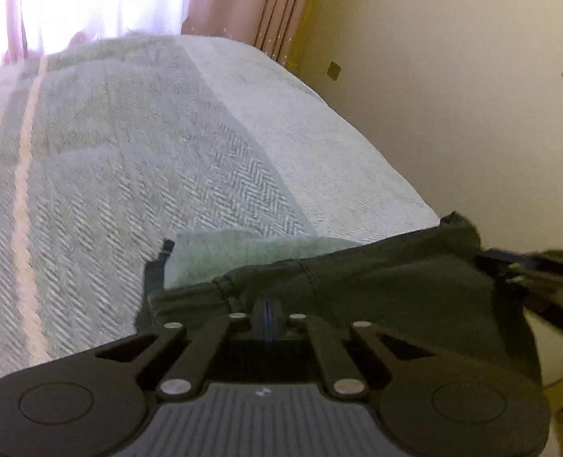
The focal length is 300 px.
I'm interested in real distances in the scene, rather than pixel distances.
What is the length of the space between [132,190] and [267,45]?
4.132 feet

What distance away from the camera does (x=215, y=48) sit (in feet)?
1.904

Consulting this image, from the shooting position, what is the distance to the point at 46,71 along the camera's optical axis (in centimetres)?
38.9

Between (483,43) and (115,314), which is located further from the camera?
(483,43)

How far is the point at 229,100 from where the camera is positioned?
44.3cm

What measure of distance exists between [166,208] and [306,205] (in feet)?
0.541

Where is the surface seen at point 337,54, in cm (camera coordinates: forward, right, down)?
(130.8, 29.8, -89.1)

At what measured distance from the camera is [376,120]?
1.300 meters

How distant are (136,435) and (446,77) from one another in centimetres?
129.8

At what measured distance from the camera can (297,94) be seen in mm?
532

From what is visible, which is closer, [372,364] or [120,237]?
[372,364]

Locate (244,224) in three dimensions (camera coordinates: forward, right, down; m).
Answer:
(0.314, -0.039, -0.005)

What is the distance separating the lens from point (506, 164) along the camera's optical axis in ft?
2.856

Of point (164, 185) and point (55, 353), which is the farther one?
point (164, 185)

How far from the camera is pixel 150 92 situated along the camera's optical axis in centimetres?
40.6

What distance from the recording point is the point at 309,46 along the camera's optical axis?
1432 millimetres

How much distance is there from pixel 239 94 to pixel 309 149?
0.526 feet
